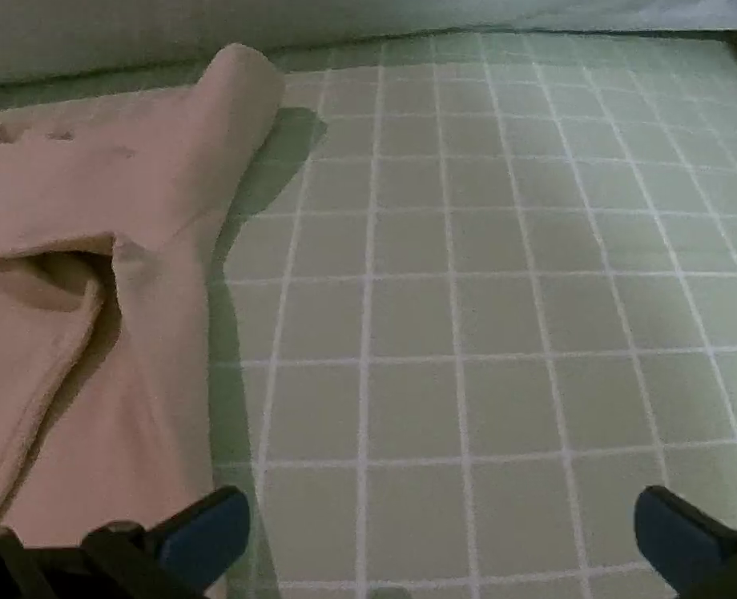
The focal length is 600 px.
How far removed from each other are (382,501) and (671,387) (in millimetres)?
128

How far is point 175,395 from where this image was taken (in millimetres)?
221

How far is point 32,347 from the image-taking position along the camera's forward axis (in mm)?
247

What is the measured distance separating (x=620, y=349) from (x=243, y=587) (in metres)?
0.178

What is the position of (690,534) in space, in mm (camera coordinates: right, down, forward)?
(58, 42, 90)

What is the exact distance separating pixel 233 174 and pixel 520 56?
24.5 cm

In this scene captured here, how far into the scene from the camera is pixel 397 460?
0.211m

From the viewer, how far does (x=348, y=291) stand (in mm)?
269

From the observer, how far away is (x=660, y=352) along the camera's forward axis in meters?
0.233

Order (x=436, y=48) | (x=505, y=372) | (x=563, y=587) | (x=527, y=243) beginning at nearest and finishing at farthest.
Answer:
(x=563, y=587)
(x=505, y=372)
(x=527, y=243)
(x=436, y=48)

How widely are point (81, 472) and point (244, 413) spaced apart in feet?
0.242

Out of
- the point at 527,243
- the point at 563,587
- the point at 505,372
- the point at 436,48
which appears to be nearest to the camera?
the point at 563,587

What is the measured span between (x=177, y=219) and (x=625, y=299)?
0.224 meters

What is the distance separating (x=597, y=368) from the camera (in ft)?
0.754

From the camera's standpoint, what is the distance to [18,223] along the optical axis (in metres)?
0.282

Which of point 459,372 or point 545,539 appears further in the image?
point 459,372

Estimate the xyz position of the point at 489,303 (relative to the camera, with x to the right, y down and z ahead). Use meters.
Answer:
(0.053, 0.002, 0.258)

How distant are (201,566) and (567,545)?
13.2 cm

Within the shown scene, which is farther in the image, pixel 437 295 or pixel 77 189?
pixel 77 189

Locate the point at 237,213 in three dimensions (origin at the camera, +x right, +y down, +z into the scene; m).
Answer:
(-0.071, -0.047, 0.313)

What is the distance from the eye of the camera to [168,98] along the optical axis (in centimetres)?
41.9

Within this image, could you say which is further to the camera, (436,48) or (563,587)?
(436,48)

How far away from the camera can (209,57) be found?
44.9 centimetres
